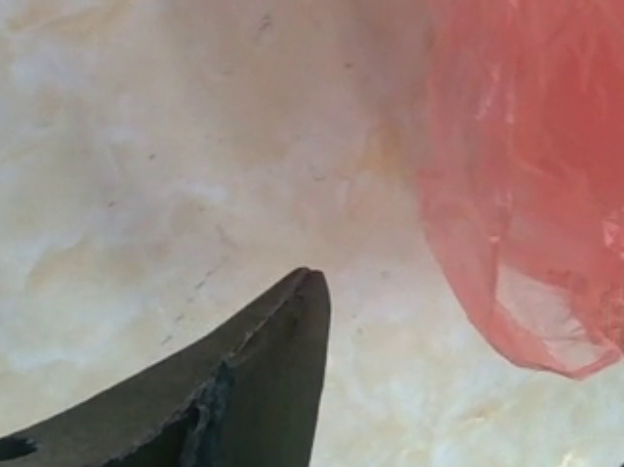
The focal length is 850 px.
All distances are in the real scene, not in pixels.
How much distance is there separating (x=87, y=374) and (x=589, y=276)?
0.151 m

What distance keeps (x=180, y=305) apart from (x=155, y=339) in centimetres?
1.2

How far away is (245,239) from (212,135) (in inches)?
1.38

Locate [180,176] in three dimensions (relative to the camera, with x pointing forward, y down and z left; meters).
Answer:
(0.272, -0.018, 0.039)

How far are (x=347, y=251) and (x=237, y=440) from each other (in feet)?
0.666

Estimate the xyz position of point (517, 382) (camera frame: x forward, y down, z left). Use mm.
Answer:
(345, 62, -85)

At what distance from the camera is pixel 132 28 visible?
26.3 cm

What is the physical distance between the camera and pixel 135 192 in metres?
0.266

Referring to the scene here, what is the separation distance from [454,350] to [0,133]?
17.6cm

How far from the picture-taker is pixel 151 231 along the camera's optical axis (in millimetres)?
269

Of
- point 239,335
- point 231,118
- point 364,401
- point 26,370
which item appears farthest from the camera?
point 364,401

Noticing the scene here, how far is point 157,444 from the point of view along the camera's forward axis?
82mm

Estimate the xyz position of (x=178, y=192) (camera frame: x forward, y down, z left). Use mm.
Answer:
(273, -13, 39)

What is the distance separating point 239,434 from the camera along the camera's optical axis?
101 millimetres

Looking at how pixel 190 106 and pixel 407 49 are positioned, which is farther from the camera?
pixel 407 49

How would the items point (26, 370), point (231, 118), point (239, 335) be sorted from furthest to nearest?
point (231, 118) → point (26, 370) → point (239, 335)

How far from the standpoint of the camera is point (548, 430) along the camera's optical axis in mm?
355

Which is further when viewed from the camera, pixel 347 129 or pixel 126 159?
pixel 347 129

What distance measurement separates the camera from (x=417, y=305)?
31.9 centimetres

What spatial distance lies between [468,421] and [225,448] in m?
0.251

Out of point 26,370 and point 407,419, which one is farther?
point 407,419

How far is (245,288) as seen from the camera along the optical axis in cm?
28.5

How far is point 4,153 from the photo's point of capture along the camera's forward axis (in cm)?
24.8
